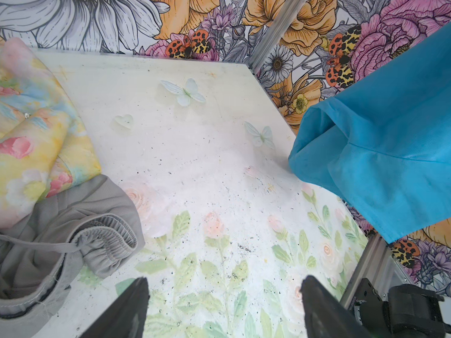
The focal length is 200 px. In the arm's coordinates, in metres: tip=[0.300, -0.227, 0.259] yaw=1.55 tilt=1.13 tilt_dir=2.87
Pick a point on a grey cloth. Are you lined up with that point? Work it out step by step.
Grey cloth: at (11, 270)
Spot straight below the gripper: (139, 314)
Gap right in the picture: about -0.141 m
Gap up in the picture: about 0.035 m
Picture right, in the arm's axes = (cos(yaw), sin(yaw)) = (cos(1.55), sin(1.55)) = (0.021, 1.000)
Picture up, in the arm's axes = (-sin(yaw), cos(yaw)) = (-1.000, 0.021)
Move = gap right * picture right + gap up * picture up = -0.141 * (0.021, 1.000) + 0.035 * (-1.000, 0.021) = (-0.038, -0.140) m
New position = tip + move = (0.300, -0.227) + (-0.038, -0.140) = (0.262, -0.367) m
Length of the move = sqrt((-0.038)^2 + (-0.140)^2) = 0.145 m
Lined up (within 0.02 m)? 0.145 >= 0.02, so no
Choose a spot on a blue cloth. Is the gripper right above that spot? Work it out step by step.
Blue cloth: at (411, 144)
Spot straight below the gripper: (139, 314)
Gap right in the picture: about 0.243 m
Gap up in the picture: about 0.155 m
Picture right, in the arm's axes = (cos(yaw), sin(yaw)) = (cos(1.55), sin(1.55)) = (0.021, 1.000)
Picture up, in the arm's axes = (-sin(yaw), cos(yaw)) = (-1.000, 0.021)
Move = gap right * picture right + gap up * picture up = 0.243 * (0.021, 1.000) + 0.155 * (-1.000, 0.021) = (-0.150, 0.246) m
New position = tip + move = (0.300, -0.227) + (-0.150, 0.246) = (0.150, 0.019) m
Length of the move = sqrt((-0.150)^2 + 0.246^2) = 0.288 m
Lined up (within 0.02 m)? 0.288 >= 0.02, so no
